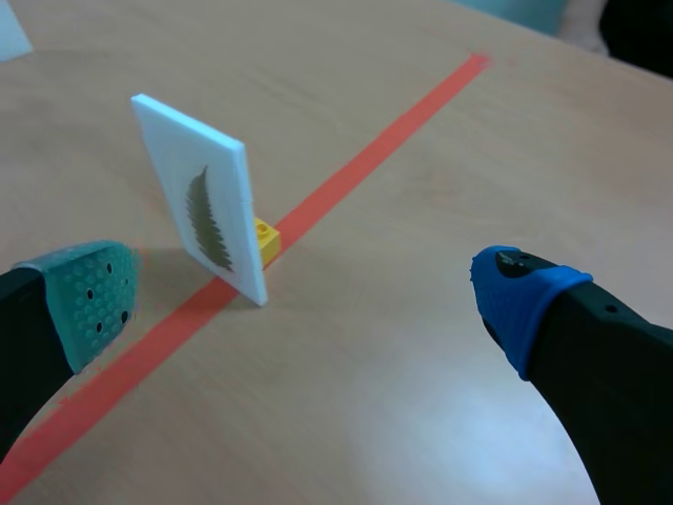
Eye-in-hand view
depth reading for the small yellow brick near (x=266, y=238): 25 cm
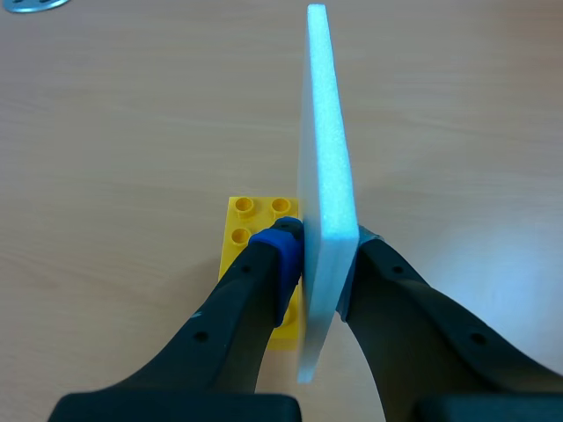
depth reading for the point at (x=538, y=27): 33 cm
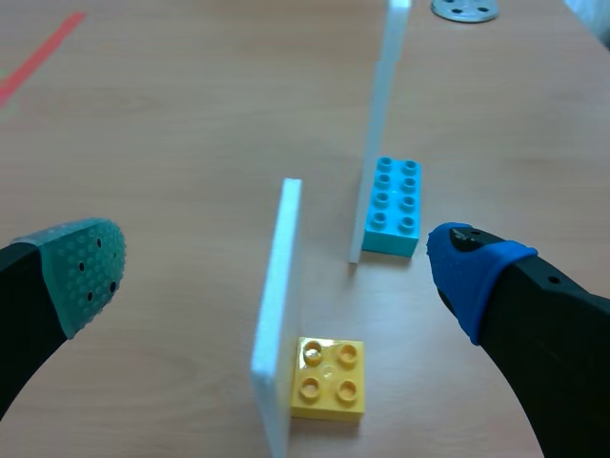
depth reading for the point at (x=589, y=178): 27 cm
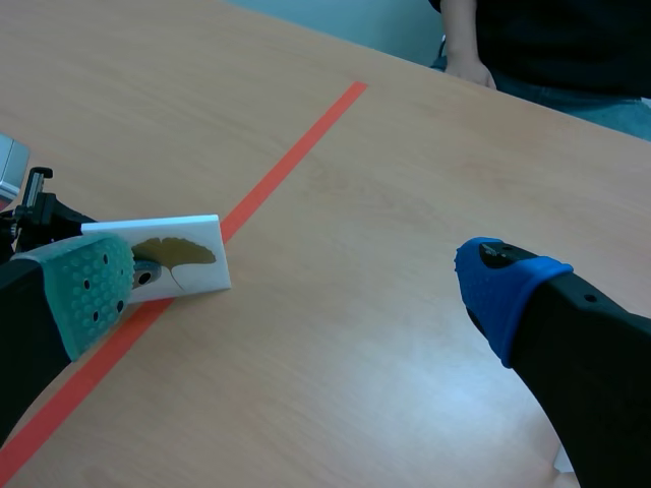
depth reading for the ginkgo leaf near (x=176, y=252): 30 cm
